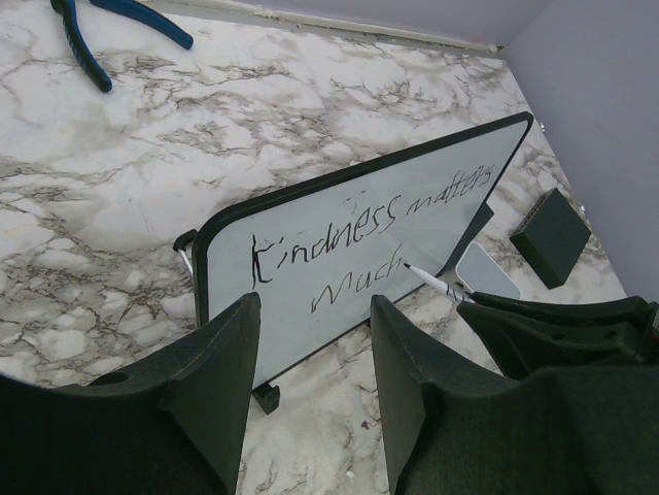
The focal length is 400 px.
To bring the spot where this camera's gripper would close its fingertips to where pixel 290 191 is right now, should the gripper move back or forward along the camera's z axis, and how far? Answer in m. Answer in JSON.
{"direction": "forward", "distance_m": 0.044}

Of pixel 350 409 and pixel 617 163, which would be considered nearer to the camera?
pixel 350 409

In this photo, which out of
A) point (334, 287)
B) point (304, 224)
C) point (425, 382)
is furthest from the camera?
point (334, 287)

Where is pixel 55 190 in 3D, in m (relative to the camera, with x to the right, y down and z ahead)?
(-0.234, -0.052, 0.336)

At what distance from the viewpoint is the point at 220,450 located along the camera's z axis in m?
0.10

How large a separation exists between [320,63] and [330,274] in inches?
15.09

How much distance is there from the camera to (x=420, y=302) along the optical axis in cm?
47.7

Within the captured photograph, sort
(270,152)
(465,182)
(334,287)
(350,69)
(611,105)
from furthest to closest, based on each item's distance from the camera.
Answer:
(611,105)
(350,69)
(270,152)
(465,182)
(334,287)

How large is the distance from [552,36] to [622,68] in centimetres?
14.9

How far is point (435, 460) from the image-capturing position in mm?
62

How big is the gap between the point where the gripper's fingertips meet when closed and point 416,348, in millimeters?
62

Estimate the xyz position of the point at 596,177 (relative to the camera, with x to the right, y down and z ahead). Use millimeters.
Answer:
(492, -139, 745)

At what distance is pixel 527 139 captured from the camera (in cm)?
73.8

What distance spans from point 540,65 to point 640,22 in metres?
0.17

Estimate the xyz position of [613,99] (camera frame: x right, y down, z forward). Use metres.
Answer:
(0.494, -0.270, 0.703)

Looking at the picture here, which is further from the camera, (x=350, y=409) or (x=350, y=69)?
(x=350, y=69)

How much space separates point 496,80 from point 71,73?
0.70 metres

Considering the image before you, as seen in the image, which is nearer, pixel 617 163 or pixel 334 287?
pixel 334 287

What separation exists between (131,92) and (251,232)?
30.6 centimetres

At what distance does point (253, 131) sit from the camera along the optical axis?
454 mm

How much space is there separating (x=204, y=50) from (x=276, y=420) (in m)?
0.41

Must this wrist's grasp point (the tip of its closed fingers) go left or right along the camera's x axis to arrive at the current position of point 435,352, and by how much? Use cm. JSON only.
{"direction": "right", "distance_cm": 3.0}

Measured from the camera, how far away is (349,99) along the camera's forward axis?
0.55 meters

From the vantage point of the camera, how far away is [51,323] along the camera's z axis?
302 millimetres

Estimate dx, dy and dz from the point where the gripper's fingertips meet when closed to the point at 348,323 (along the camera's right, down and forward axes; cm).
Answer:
(2.1, 4.6, 22.4)

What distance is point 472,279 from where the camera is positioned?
0.50 metres

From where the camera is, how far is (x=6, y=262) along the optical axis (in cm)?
30.2
